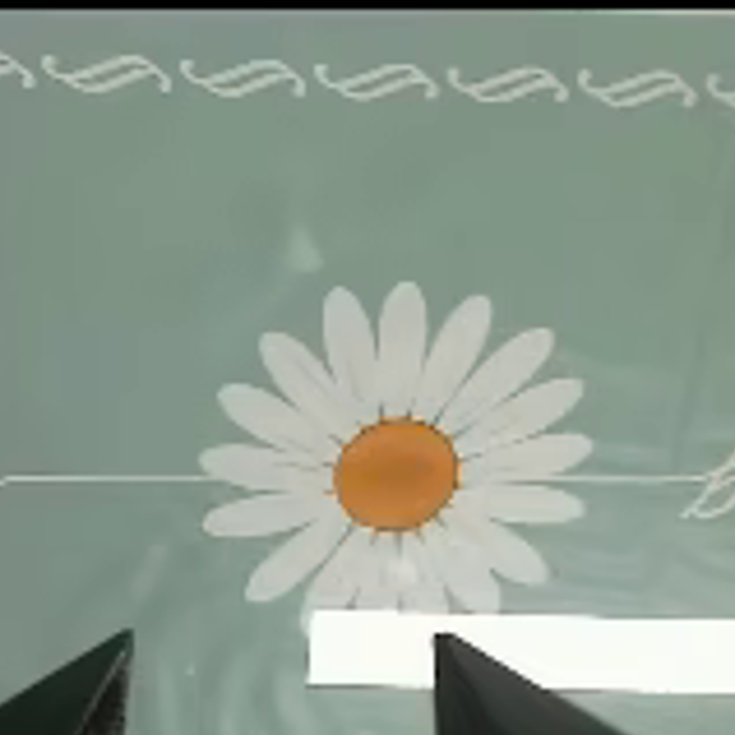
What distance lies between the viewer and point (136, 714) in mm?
346

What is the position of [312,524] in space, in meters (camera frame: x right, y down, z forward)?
(-0.017, 0.050, 0.334)

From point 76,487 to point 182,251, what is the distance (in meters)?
0.08

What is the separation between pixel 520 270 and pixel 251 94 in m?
0.09

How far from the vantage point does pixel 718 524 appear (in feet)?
1.17

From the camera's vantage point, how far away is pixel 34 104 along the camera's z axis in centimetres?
28.4

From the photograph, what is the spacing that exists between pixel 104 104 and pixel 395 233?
8.8 centimetres

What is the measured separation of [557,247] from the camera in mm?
318

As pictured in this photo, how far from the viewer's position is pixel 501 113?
0.998ft

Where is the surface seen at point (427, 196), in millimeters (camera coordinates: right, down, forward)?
(17, -48, 308)

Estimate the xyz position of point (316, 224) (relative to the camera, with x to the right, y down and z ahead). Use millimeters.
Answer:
(-15, -41, 306)

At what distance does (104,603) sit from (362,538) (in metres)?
0.09

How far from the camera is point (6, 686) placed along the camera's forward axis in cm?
33.4

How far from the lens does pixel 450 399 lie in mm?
328

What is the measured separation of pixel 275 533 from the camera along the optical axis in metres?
0.33

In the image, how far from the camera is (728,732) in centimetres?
38.5

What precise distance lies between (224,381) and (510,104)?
11.2cm

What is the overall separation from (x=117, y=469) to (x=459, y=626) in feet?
0.42
